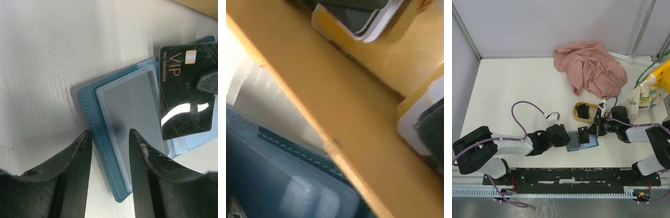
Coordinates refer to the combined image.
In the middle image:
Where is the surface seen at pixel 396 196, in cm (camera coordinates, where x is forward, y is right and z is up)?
(8.6, 1.2, -1.7)

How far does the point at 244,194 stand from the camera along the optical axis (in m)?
0.147

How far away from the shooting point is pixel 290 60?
0.104 metres

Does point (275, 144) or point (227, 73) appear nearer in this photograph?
point (275, 144)

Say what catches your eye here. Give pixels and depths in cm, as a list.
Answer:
- tan tray (319, 89): 10.1 cm

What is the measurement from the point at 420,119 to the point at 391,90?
3.0 centimetres

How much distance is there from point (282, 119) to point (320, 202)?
36 millimetres

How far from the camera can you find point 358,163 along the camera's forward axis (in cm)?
8.7

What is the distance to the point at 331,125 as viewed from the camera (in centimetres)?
9.1

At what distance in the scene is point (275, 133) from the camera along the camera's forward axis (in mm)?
149

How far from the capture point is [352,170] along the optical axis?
0.275 feet

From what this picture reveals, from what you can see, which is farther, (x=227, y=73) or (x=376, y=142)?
(x=227, y=73)

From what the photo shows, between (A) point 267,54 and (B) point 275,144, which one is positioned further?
(B) point 275,144

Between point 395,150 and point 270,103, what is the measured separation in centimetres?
6.5

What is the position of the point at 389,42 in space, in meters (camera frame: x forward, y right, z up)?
(0.116, 0.013, 0.017)

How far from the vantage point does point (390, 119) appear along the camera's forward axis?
0.112m

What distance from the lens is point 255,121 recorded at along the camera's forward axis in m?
0.154
